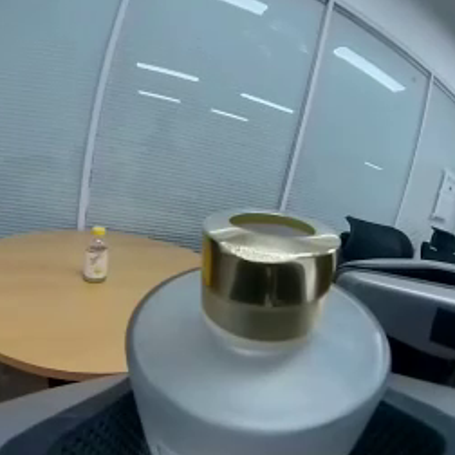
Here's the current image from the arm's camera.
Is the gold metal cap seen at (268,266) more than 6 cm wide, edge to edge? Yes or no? No.
